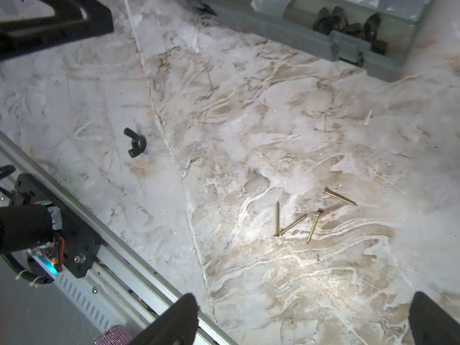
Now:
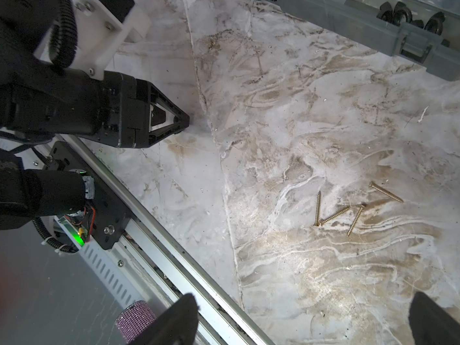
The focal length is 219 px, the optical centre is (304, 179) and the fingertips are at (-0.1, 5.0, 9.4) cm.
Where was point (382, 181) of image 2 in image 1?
[335, 187]
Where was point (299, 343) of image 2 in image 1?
out of view
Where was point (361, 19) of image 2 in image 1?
[295, 30]
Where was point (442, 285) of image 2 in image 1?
[399, 283]
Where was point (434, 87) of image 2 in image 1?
[377, 89]
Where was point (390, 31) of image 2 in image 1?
[322, 41]
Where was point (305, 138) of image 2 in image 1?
[259, 150]
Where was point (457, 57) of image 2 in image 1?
[386, 62]
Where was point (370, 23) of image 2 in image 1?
[304, 34]
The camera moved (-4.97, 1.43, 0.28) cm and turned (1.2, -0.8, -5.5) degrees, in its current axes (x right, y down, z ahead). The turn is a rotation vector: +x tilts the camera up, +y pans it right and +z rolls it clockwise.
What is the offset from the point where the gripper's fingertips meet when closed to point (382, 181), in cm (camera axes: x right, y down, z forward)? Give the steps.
Match in image 1: (335, 187)
Lens distortion: small
With the camera's turn undone = (335, 187) rotated by (-1.2, 0.8, 5.5) degrees = (337, 195)
Parallax in x = 337 - 382 = -45 px
Pixels from centre = 337 - 304 = 33 px
Depth = (focal length * move right - pixels from centre * move ahead) / parallax = (219 * (-4.97) - 33 * 0.28) / (-45) = (-1088.43 - 9.24) / (-45) = -1097.67 / (-45) = 24.4 cm
Right of the camera = (x - centre x) * depth / focal length = (382 - 304) * 24.4 / 219 = 8.7 cm
Down from the camera = (y - centre y) * depth / focal length = (181 - 179) * 24.4 / 219 = 0.2 cm
From the fingertips = (right, down, depth) - fingertips = (8.7, 0.2, 24.4) - (-0.1, 5.0, 9.4) = (8.8, -4.8, 15.0) cm
Between the fingers? no
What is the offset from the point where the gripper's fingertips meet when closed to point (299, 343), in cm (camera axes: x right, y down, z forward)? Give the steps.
Match in image 1: out of view, so can't triangulate
Depth by eye: about 26.2 cm
Right of the camera: about -0.6 cm
Down from the camera: about 18.5 cm
From the fingertips = (right, down, depth) - fingertips = (-0.6, 18.5, 26.2) - (-0.1, 5.0, 9.4) = (-0.5, 13.5, 16.8) cm
Between the fingers? no
